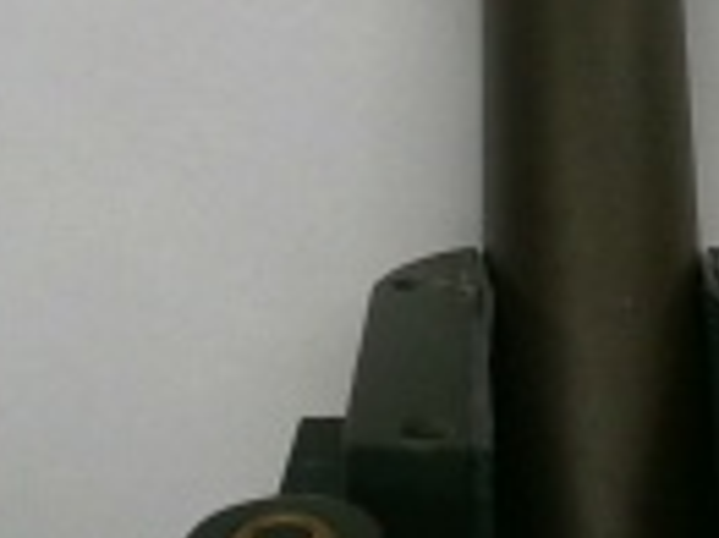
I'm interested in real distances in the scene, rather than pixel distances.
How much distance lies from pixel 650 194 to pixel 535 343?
0.015 m

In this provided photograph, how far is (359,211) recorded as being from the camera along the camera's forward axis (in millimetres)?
120

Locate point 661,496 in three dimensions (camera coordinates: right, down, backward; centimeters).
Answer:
(2.2, 1.6, -8.2)

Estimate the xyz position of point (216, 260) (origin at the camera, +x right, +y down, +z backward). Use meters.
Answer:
(-0.014, -0.001, -0.121)

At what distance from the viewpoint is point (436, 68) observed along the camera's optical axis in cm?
12.4

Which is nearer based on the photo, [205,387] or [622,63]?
[622,63]

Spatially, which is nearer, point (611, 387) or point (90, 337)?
point (611, 387)

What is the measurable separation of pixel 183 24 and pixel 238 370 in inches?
1.54

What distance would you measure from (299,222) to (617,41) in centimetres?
3.9

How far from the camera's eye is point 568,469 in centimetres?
8.3

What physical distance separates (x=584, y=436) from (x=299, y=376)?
38 millimetres

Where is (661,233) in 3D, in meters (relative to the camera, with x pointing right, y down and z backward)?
(0.023, -0.003, -0.089)

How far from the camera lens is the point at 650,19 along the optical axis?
9.7cm

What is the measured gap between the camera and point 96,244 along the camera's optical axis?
0.407 feet

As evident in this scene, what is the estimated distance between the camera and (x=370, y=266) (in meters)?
0.117

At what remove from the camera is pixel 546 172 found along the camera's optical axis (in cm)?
9.1

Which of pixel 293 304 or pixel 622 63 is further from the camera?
pixel 293 304

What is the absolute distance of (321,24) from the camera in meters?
0.128

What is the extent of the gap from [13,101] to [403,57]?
0.135ft

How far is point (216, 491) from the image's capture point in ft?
0.368

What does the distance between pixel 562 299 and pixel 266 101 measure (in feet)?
0.164
